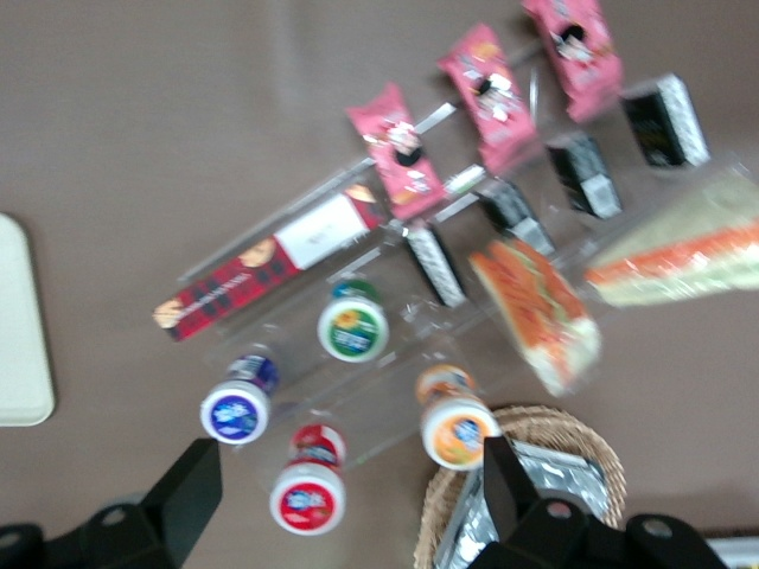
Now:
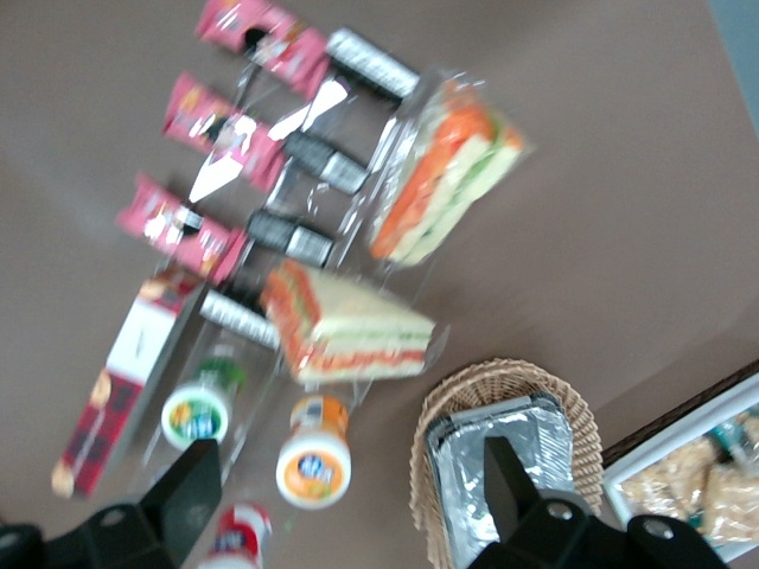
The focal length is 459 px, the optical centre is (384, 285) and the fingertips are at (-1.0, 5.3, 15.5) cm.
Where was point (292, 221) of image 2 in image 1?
[529, 207]
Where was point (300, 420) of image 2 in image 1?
[454, 385]
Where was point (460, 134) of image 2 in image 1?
out of view
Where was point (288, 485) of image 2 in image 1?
[435, 437]
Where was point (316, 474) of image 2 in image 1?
[466, 440]
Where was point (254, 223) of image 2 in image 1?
[504, 190]
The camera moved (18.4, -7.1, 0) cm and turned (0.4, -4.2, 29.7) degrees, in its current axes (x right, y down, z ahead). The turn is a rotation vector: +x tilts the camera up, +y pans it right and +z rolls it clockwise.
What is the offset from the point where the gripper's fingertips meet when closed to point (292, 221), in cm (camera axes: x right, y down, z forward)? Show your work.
Match in image 1: (529, 207)
Lens distortion: small
With the camera's turn undone = (529, 207) rotated by (-0.4, 4.2, -29.7) degrees = (506, 137)
Shift in x = 506 - 292 = 214 px
Pixels from centre = 506 - 384 = 122 px
Depth = (focal length * move right - pixels from centre * move ahead) / shift = (459 * 18.4 - 122 * 0) / 214 = (8445.6 - 0) / 214 = 8445.6 / 214 = 39.5 cm
Right of the camera = (x - centre x) * depth / focal length = (292 - 384) * 39.5 / 459 = -7.9 cm
Down from the camera = (y - centre y) * depth / focal length = (221 - 285) * 39.5 / 459 = -5.5 cm
From the fingertips = (right, down, depth) - fingertips = (-7.9, -5.5, 39.5) - (-1.0, 5.3, 15.5) = (-6.9, -10.8, 24.0) cm
Would the fingertips close on that exact spot? no
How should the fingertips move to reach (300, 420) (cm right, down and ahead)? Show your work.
Match in image 1: (454, 385)
Lens distortion: small
With the camera's turn undone = (454, 385) rotated by (-0.4, 4.2, -29.7) degrees = (530, 333)
Shift in x = 530 - 300 = 230 px
Pixels from centre = 530 - 384 = 146 px
Depth = (focal length * move right - pixels from centre * move ahead) / shift = (459 * 18.4 - 146 * 0) / 230 = (8445.6 - 0) / 230 = 8445.6 / 230 = 36.7 cm
Right of the camera = (x - centre x) * depth / focal length = (300 - 384) * 36.7 / 459 = -6.7 cm
Down from the camera = (y - centre y) * depth / focal length = (420 - 285) * 36.7 / 459 = 10.8 cm
From the fingertips = (right, down, depth) - fingertips = (-6.7, 10.8, 36.7) - (-1.0, 5.3, 15.5) = (-5.7, 5.5, 21.2) cm
Would the fingertips close on that exact spot? no
